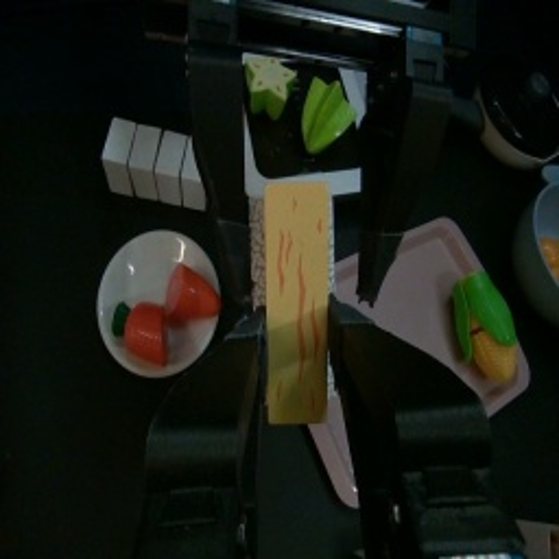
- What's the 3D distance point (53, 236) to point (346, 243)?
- About 25.7cm.
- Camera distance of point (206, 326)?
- About 26.6cm.
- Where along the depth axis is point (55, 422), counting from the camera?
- About 23.6cm.
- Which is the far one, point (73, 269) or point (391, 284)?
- Point (391, 284).
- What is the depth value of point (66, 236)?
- About 28.4cm.
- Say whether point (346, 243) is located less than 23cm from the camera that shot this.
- No.
